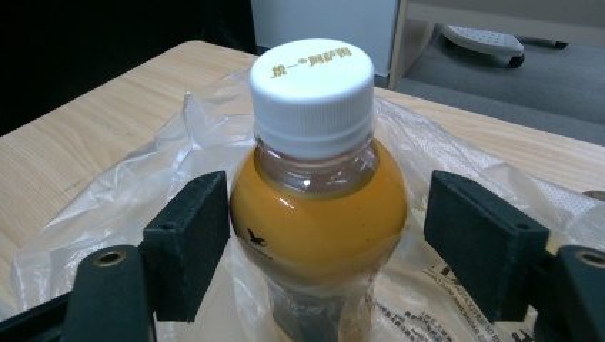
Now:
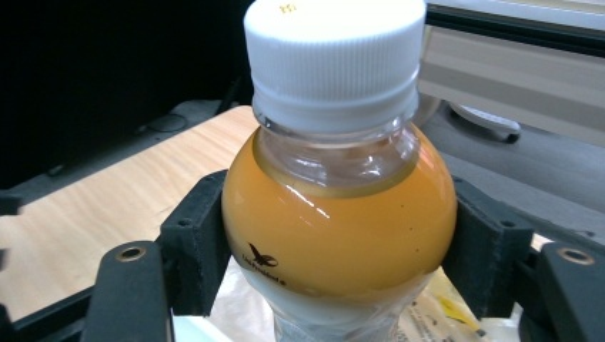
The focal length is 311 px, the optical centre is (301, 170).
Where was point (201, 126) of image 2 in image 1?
[133, 71]
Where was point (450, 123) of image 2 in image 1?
[445, 54]
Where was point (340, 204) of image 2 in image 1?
moved
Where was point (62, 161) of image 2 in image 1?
hidden
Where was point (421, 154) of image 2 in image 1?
moved
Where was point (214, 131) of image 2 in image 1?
[151, 76]
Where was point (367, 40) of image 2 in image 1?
moved
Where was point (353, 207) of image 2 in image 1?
moved
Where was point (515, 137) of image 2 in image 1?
[519, 60]
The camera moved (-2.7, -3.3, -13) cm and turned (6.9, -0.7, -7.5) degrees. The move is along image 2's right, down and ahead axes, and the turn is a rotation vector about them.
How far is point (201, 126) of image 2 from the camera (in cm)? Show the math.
In image 1: (133, 71)
Lens distortion: small
With the camera's turn undone = (133, 71) rotated by (-6.9, 0.7, 7.5) degrees = (155, 92)
Shift in x = 155 - 201 = -46 px
Pixels from centre = 155 - 301 = -146 px
Depth = (focal length * move right - pixels from centre * move ahead) / shift = (311 * (-2.7) - (-146) * (-13)) / (-46) = (-839.7 - 1898) / (-46) = -2737.7 / (-46) = 59.5 cm
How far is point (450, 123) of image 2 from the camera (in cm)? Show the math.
In image 1: (445, 54)
Lens distortion: small
With the camera's turn undone = (445, 54) rotated by (-6.9, 0.7, 7.5) degrees = (456, 114)
Shift in y = 114 - 123 = -9 px, too small to triangulate
Depth ≈ 180.8 cm
